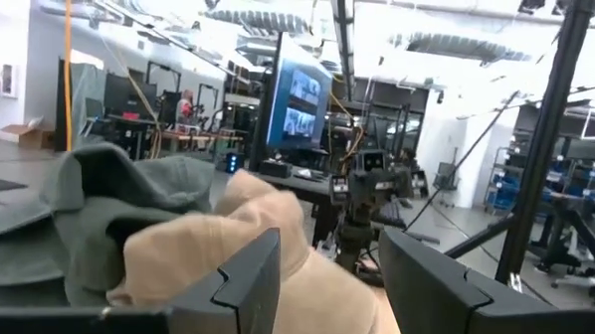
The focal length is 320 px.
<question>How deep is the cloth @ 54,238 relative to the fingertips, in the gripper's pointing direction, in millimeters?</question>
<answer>135 millimeters</answer>
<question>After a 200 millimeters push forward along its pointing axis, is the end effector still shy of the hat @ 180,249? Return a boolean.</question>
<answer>false</answer>
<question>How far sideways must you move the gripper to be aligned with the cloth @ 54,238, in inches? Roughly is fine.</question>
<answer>left: 8 inches</answer>
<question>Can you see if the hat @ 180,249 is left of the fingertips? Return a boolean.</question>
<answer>true</answer>
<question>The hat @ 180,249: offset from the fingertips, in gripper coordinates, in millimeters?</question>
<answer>left: 92 millimeters, down: 63 millimeters, forward: 95 millimeters</answer>
